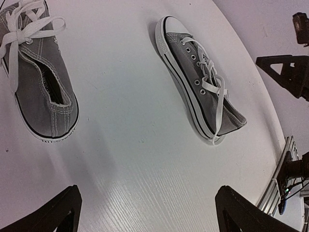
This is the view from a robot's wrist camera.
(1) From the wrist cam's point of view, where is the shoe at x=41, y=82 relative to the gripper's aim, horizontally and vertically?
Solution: 10.9 cm left and 5.5 cm up
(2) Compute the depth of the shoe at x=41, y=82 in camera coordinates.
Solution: approximately 13.7 cm
